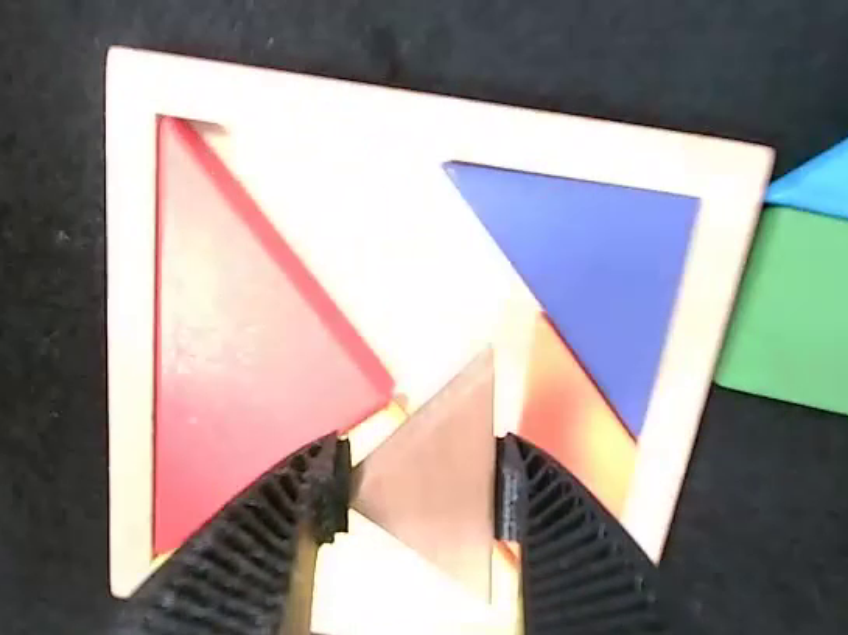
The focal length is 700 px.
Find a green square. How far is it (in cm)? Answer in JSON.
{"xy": [817, 319], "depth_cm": 13.9}
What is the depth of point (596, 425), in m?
0.150
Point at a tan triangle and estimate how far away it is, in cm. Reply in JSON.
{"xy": [444, 506], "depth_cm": 12.6}
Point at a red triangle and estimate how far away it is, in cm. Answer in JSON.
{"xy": [235, 358], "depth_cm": 15.5}
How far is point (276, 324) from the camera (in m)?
0.151
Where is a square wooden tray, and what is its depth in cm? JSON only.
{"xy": [405, 109], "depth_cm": 13.4}
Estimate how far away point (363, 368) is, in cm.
15.2
